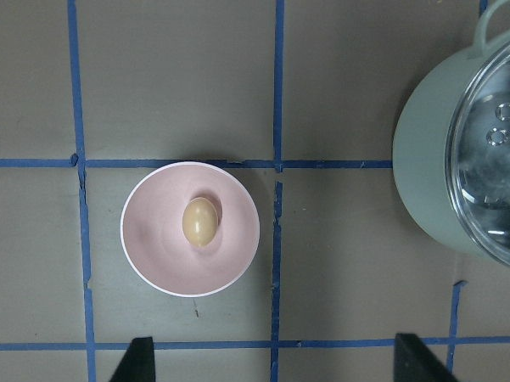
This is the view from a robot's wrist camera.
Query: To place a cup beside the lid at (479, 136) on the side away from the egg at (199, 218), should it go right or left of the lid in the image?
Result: right
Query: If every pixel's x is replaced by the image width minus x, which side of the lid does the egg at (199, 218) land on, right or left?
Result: right
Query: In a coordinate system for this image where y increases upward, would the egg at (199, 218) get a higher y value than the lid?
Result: no
